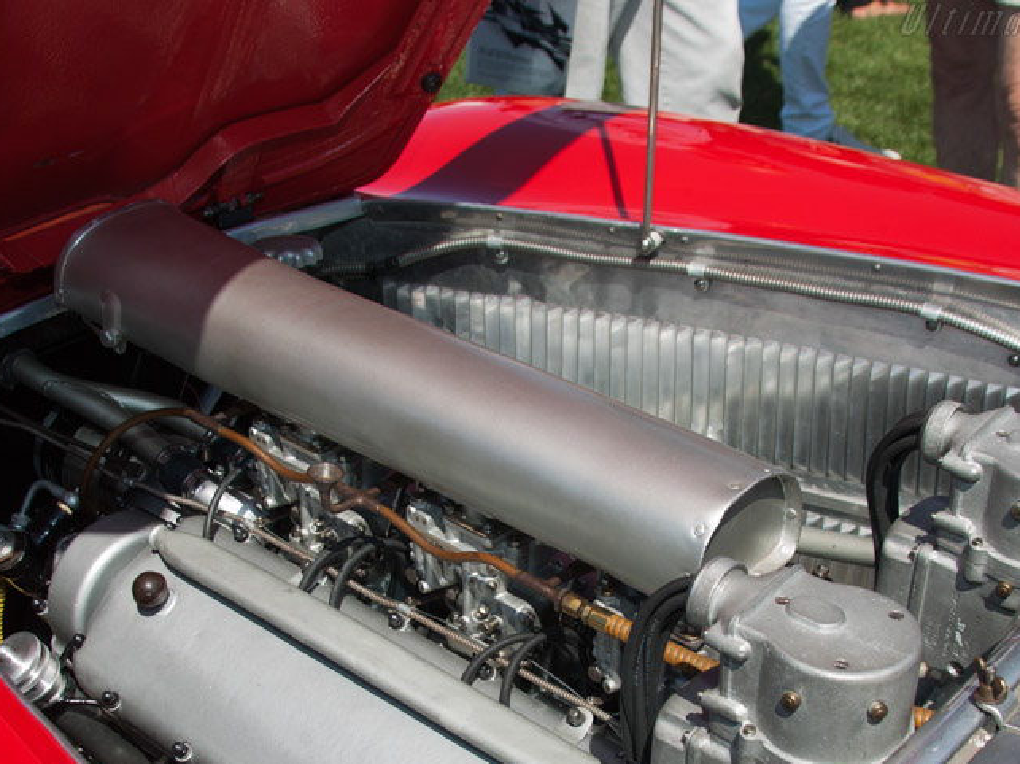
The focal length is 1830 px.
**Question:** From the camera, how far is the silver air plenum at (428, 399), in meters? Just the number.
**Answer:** 1.27

